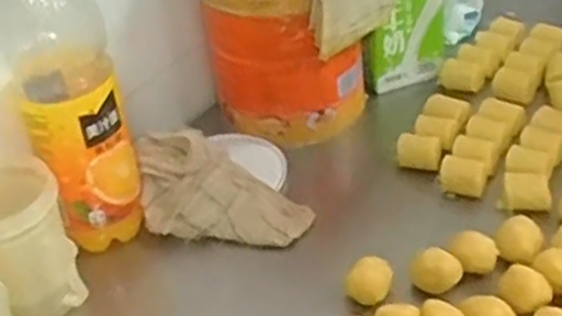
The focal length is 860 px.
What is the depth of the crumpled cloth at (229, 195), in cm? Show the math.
Endpoints: (140, 196), (315, 213)
Real size ≈ 17.8 cm
Apparent size = √((315 - 140)² + (213 - 196)²) = 176 px
Distance from the camera = focal length · real size / apparent size = 860 · 17.8 / 176 = 87.0 cm
